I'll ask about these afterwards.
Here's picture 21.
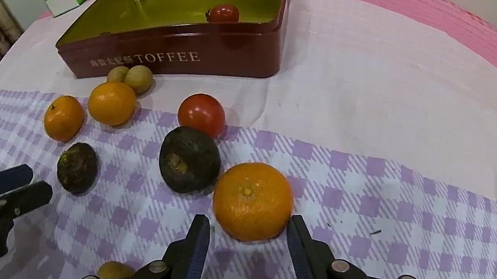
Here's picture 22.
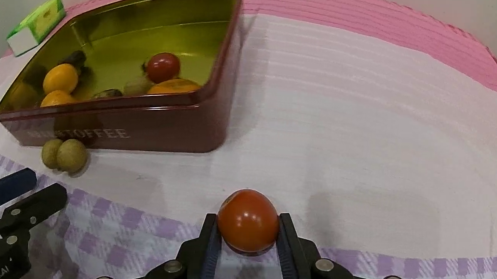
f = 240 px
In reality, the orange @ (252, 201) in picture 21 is 4.2 centimetres wide.
